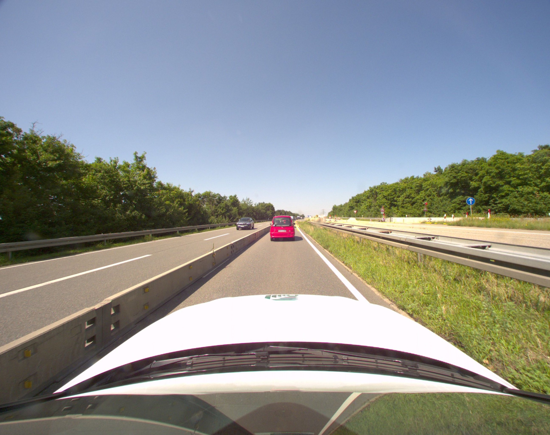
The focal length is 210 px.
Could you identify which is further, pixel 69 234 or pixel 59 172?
pixel 59 172

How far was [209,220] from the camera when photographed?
34.5m

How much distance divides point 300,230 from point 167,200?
17393 millimetres

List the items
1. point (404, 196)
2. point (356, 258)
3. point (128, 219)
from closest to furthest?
point (356, 258), point (128, 219), point (404, 196)

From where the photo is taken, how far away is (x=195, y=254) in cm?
886

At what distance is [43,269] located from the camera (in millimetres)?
6631

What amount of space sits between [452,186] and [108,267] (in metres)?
45.0

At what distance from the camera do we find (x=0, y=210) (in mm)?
9293

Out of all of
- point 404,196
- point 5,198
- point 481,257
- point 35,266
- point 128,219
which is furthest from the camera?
point 404,196

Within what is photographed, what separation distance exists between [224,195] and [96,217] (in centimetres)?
4396

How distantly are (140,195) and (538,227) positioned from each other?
89.8 ft

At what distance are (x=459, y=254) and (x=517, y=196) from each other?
36.4 metres

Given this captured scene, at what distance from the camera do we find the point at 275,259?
24.9 feet

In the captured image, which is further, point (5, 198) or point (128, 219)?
point (128, 219)

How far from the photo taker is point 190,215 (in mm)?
30579

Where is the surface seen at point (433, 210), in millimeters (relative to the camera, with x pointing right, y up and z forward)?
(27420, 963, 36424)

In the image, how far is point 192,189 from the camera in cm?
3357

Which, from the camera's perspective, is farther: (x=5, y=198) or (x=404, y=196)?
(x=404, y=196)

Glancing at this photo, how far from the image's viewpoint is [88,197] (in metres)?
14.7

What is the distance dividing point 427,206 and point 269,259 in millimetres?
41453

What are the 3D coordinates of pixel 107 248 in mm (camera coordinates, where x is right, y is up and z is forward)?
(-9500, -1761, 11378)

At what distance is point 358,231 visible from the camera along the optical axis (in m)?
8.09

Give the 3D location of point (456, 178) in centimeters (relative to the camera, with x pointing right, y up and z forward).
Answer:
(2864, 600, 3311)
